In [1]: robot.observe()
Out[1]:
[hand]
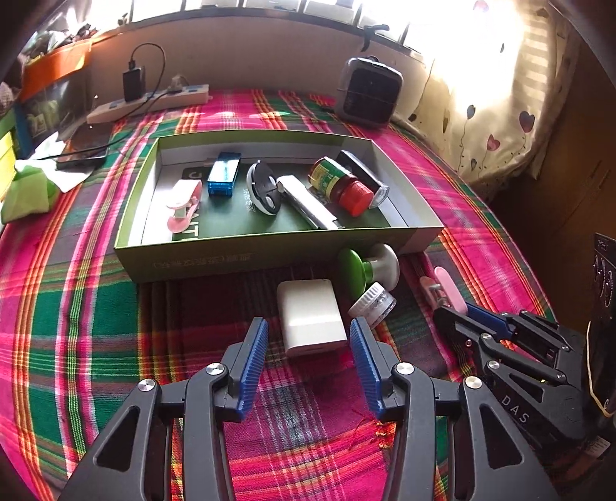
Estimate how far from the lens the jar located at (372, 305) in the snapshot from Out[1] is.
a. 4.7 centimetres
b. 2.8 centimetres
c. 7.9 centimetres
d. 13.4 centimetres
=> d
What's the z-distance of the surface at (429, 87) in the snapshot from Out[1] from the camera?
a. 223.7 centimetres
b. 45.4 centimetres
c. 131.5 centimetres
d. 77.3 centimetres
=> b
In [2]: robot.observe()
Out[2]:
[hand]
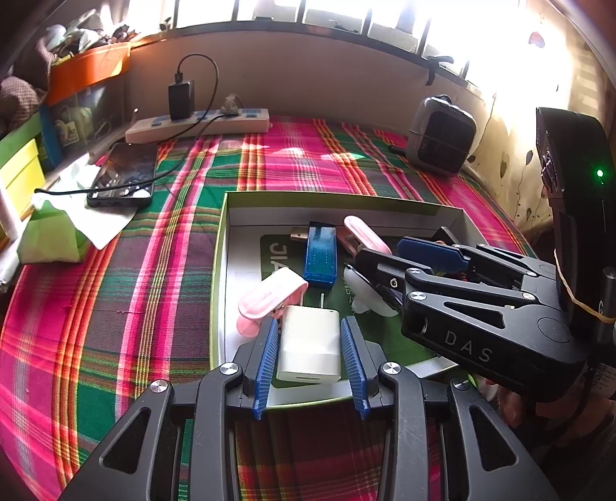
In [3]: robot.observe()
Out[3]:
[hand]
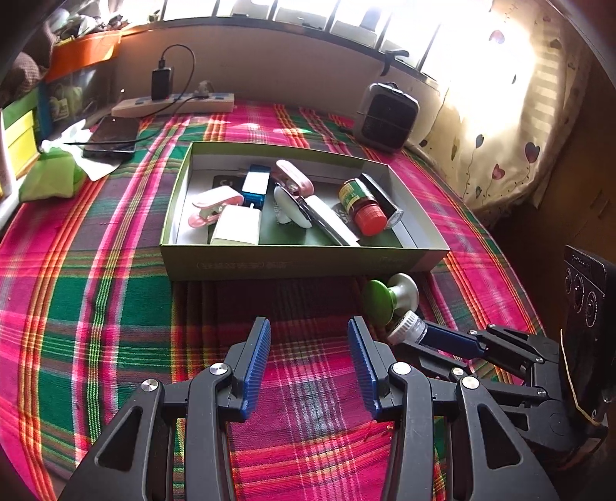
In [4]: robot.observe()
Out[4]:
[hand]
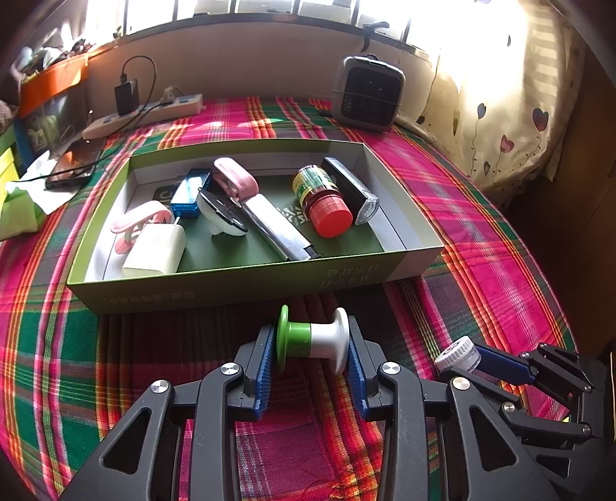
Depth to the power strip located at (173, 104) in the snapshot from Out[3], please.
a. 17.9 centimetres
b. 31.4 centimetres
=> b
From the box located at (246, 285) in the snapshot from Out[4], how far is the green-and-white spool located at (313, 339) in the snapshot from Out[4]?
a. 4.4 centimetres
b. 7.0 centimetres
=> a
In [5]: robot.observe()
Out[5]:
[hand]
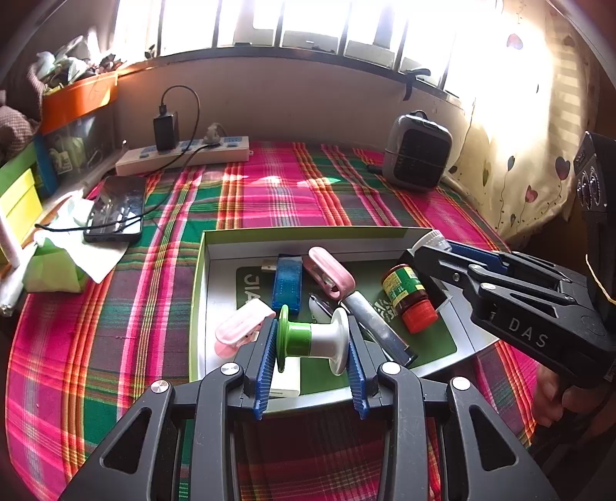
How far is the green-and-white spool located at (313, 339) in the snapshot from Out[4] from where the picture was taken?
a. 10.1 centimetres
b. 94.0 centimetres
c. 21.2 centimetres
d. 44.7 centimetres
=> a
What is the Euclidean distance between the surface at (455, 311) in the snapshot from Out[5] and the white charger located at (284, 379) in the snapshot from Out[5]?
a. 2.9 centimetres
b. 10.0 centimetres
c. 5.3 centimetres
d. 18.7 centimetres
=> d
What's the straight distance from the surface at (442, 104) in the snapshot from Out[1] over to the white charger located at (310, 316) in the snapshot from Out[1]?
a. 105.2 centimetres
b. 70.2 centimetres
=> b
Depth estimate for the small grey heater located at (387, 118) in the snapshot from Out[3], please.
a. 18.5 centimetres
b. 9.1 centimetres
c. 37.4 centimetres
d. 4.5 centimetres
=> c
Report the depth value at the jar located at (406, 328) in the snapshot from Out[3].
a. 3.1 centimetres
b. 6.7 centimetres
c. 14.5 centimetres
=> c
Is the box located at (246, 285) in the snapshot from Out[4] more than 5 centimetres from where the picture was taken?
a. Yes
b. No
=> a
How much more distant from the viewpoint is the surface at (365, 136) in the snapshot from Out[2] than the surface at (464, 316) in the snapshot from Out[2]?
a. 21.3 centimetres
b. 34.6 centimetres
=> b
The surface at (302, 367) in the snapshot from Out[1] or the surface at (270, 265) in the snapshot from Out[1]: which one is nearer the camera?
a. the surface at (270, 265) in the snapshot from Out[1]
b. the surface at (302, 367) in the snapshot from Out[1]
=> b
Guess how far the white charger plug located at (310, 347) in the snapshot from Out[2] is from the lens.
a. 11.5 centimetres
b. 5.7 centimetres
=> a
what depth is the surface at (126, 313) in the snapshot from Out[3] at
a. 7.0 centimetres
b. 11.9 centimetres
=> b
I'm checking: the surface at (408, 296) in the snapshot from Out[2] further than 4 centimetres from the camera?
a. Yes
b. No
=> a
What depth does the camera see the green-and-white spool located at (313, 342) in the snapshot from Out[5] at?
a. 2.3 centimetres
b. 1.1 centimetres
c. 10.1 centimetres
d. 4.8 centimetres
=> c
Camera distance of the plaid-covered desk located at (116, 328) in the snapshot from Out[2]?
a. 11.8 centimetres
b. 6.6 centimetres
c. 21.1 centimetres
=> a
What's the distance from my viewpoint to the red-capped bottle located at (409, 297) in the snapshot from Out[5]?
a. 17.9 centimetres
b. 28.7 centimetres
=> a
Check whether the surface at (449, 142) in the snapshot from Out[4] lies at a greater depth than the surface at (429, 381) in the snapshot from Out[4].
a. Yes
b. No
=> a
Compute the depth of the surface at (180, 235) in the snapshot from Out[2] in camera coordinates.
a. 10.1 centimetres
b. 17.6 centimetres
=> b
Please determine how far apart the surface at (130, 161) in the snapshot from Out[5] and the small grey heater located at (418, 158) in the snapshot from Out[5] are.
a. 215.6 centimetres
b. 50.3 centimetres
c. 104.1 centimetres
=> b
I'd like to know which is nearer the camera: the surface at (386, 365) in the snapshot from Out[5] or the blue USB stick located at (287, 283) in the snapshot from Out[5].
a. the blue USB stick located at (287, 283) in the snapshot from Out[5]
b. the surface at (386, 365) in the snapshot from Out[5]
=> b
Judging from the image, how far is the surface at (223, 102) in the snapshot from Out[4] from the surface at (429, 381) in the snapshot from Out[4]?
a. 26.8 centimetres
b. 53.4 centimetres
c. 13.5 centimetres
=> b
